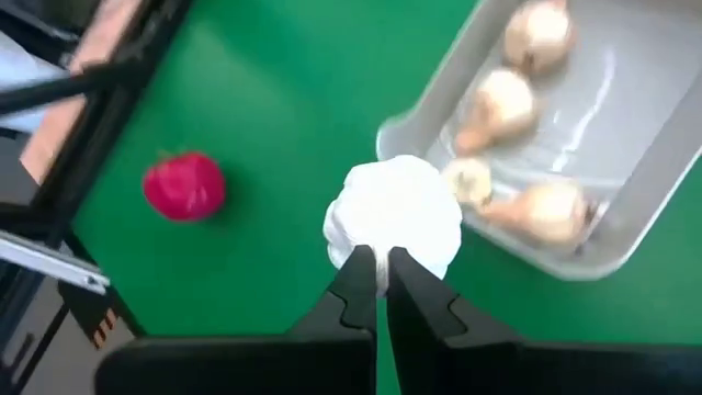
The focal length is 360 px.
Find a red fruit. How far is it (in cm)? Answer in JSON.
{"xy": [183, 181], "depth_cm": 30.7}
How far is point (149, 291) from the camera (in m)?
0.38
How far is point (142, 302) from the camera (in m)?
0.38
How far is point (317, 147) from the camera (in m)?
0.33
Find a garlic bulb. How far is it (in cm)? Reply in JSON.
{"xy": [540, 34], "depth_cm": 22.2}
